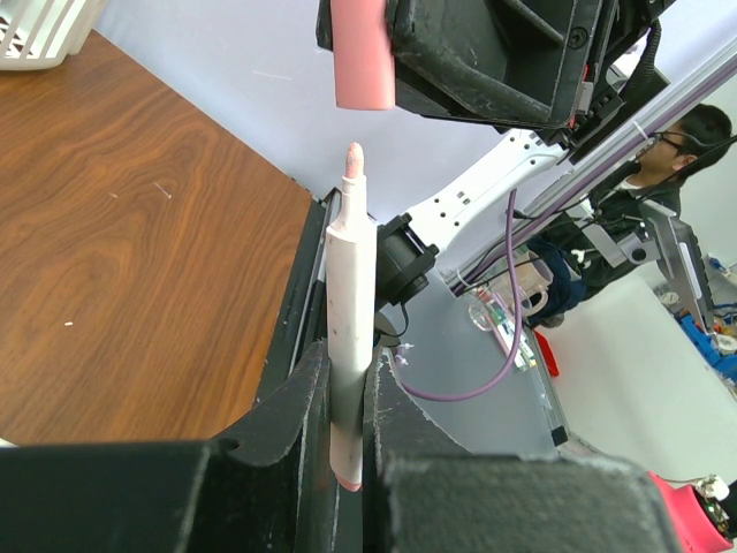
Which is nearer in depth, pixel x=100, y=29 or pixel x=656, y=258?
Pixel x=100, y=29
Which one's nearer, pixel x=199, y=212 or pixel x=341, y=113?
Pixel x=199, y=212
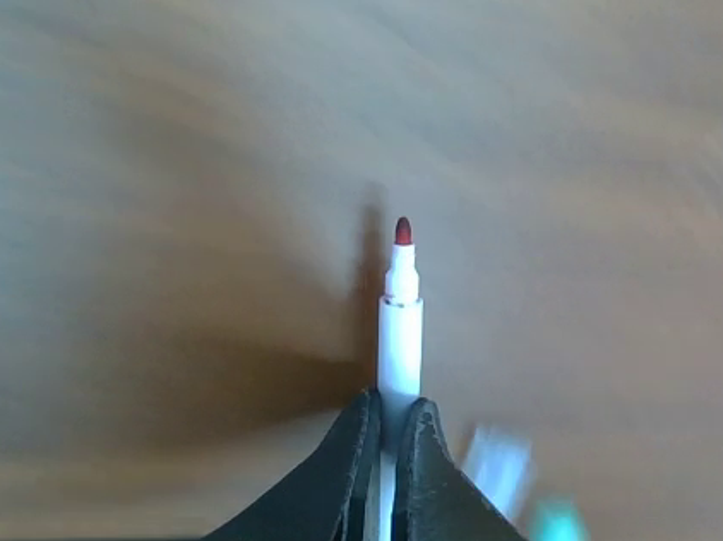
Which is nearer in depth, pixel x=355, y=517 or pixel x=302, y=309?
Pixel x=355, y=517
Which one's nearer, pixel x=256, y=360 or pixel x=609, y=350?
Pixel x=256, y=360
